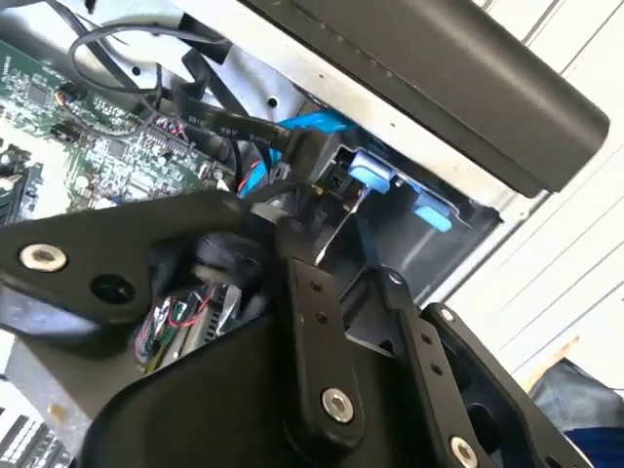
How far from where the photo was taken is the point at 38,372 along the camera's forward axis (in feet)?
0.21

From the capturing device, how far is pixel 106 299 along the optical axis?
0.228 feet

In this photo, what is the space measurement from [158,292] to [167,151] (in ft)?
0.70

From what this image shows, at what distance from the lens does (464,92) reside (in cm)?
12.4

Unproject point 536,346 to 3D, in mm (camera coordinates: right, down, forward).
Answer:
(242, 122, 410)

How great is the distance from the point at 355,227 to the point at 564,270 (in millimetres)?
306

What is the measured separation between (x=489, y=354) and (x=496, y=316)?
31.3 cm

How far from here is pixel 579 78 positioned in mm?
276

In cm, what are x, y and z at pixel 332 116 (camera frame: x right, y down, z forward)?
(0.8, -4.0, 13.4)

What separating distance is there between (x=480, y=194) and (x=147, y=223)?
11.3 cm

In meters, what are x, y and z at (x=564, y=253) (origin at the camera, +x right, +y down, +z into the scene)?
(0.231, 0.019, 0.349)

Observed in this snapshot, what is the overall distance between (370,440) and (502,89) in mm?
113

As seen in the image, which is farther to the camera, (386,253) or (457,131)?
(386,253)

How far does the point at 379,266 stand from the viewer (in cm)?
12.9

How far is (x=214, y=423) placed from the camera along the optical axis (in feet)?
0.20

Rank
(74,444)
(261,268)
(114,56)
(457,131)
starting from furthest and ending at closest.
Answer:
(114,56) → (457,131) → (261,268) → (74,444)

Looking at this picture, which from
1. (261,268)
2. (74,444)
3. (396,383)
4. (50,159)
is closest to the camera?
(74,444)

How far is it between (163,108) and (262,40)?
178mm

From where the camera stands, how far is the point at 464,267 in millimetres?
160

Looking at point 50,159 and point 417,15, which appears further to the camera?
point 50,159

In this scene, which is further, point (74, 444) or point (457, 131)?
point (457, 131)

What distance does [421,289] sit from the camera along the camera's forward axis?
17.7 centimetres

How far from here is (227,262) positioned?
0.11 m
